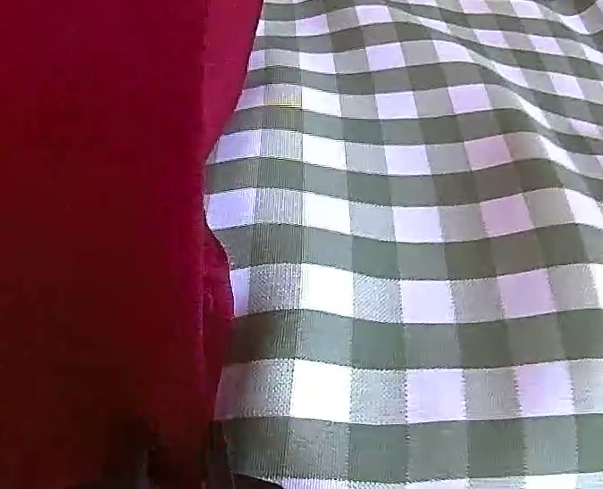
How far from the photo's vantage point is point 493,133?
186 mm

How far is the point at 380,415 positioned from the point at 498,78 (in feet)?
0.49

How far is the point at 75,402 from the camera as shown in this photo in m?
0.12

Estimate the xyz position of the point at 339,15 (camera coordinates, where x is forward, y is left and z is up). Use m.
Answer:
(0.238, -0.021, 0.104)

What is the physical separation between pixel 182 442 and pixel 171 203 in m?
0.06

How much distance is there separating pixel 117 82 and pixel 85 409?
0.11 m

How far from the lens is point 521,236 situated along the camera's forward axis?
0.509 feet

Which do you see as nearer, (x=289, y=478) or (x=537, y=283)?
(x=289, y=478)

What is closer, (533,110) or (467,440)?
(467,440)

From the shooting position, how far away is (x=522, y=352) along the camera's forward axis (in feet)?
0.44

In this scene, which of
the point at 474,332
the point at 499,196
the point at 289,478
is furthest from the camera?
the point at 499,196

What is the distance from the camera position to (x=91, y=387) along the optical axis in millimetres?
118

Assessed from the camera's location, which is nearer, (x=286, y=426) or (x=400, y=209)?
(x=286, y=426)

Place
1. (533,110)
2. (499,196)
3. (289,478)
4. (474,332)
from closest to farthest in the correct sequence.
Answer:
(289,478)
(474,332)
(499,196)
(533,110)

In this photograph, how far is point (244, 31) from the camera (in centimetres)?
21.8

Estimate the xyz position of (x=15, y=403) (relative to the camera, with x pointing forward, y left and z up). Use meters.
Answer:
(0.116, 0.068, -0.038)

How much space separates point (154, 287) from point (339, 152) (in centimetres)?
8.4

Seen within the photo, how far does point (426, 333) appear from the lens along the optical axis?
14.0cm

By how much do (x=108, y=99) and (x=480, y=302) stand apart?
126 millimetres

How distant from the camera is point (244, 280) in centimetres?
14.9

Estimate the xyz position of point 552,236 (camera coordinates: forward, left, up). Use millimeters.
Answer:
(153, -75, 4)

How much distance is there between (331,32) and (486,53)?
6.9 cm

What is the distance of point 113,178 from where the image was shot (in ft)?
0.48
